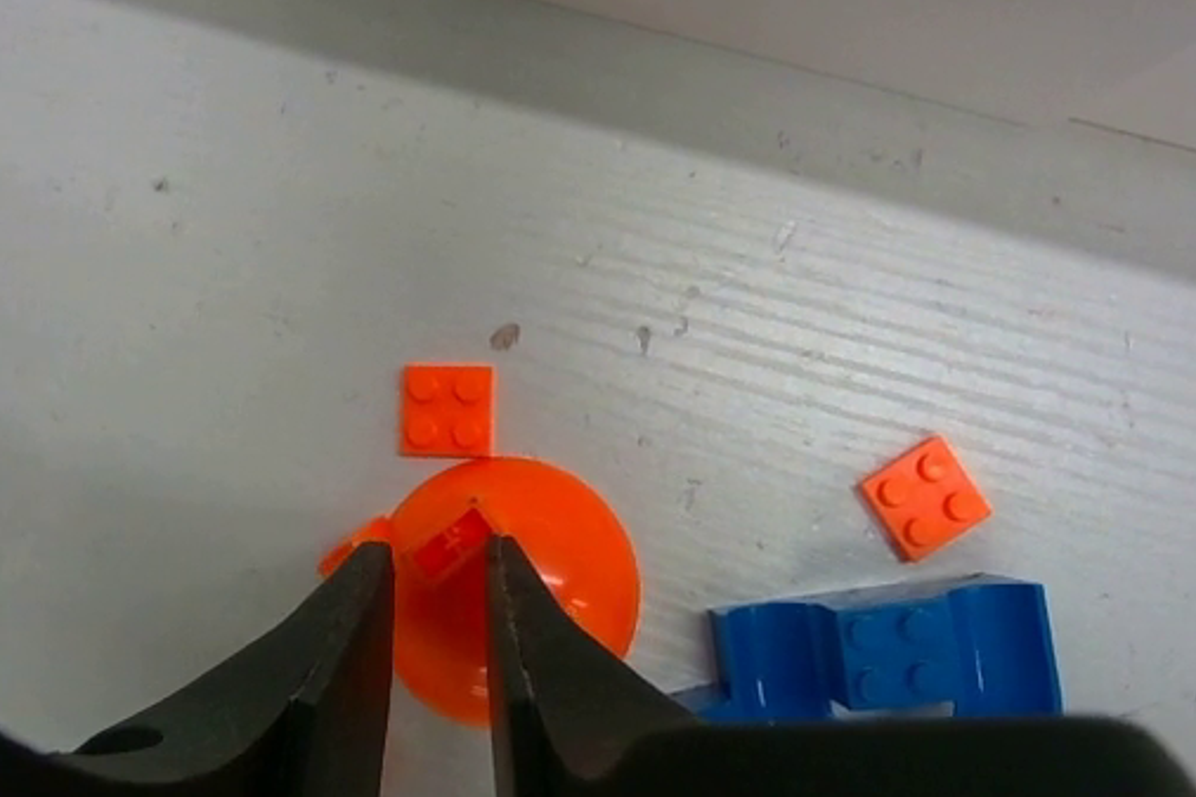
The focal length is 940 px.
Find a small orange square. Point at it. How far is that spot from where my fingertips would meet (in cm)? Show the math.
Where the fingertips would meet: at (437, 560), depth ~ 14.9 cm
Small orange square: at (925, 497), depth ~ 15.8 cm
Forward = object depth - fingertip depth = 15.8 - 14.9 = 0.9 cm
Right of the fingertips ~ 8.3 cm
Down from the fingertips ~ -0.9 cm
Total distance = sqrt(forward**2 + right**2 + down**2) = sqrt(0.9**2 + 8.3**2 + (-0.9)**2) = 8.4 cm
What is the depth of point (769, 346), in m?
0.16
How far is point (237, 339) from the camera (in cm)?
17.1
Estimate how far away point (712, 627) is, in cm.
16.1
